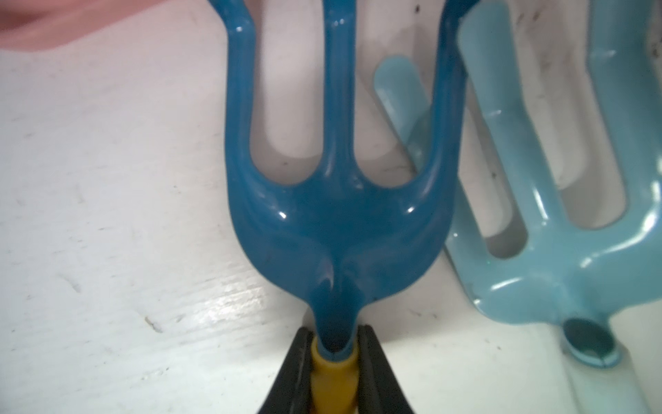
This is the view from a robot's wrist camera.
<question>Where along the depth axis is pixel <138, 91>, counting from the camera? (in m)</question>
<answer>0.067 m</answer>
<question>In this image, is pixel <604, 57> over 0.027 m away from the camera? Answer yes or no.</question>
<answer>Yes</answer>
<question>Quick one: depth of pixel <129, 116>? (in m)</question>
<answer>0.069 m</answer>
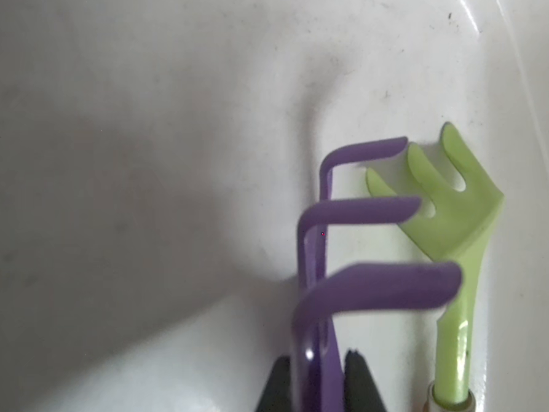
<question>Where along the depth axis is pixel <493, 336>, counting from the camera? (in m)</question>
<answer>0.214 m</answer>
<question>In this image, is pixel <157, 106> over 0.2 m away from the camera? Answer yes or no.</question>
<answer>No</answer>
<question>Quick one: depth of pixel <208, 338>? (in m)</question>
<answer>0.114 m</answer>
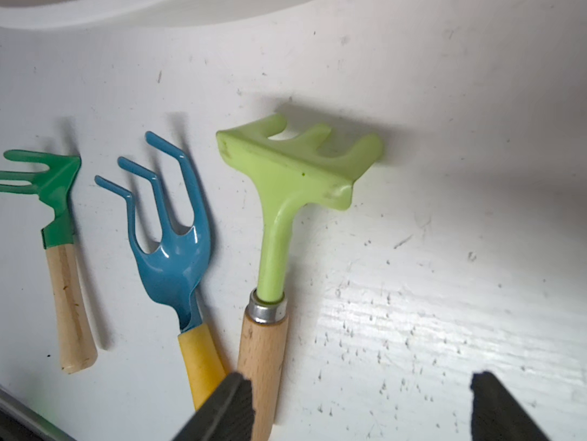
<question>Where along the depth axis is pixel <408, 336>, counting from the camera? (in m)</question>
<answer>0.174 m</answer>
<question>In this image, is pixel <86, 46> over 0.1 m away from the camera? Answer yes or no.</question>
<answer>Yes</answer>
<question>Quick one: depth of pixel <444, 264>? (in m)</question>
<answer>0.158 m</answer>
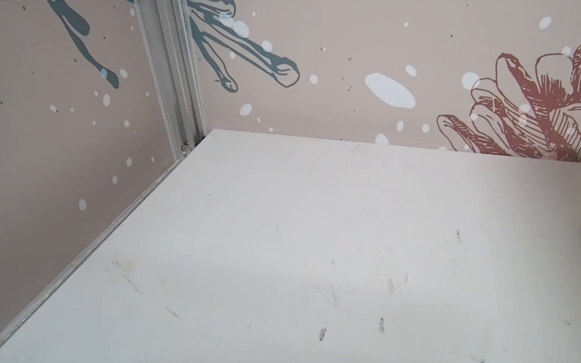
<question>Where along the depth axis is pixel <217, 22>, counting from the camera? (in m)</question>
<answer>0.478 m</answer>
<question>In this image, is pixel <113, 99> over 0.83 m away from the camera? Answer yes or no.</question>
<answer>No</answer>
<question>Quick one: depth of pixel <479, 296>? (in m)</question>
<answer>0.248 m</answer>
